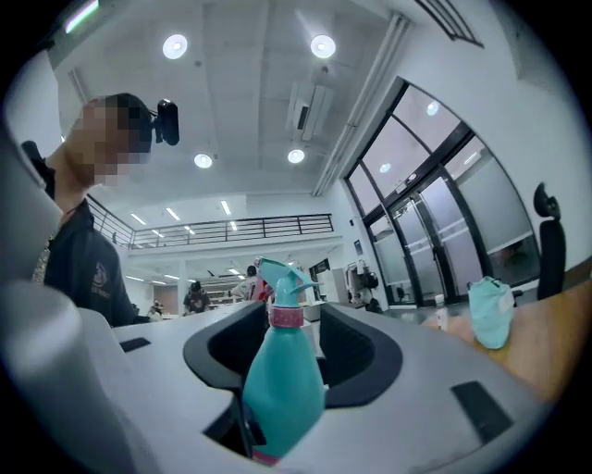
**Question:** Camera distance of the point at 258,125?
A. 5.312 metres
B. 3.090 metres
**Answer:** B.

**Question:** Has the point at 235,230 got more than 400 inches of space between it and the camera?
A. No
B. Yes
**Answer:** A.

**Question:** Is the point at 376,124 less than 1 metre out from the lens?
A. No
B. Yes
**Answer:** A.

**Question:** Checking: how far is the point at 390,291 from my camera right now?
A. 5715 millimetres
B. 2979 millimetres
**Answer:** B.

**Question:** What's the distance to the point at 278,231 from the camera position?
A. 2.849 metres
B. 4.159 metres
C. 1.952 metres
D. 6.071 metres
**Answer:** B.

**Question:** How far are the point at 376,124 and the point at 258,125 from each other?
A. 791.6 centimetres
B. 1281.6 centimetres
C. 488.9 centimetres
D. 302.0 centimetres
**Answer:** D.

